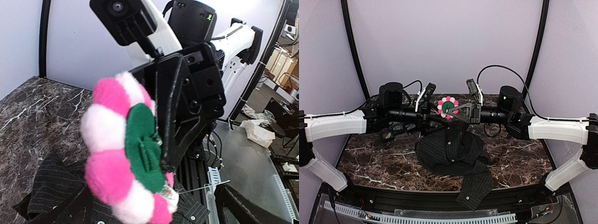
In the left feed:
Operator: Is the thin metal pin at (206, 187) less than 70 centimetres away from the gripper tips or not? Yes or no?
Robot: yes
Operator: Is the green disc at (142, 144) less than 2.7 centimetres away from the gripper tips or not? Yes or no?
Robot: no
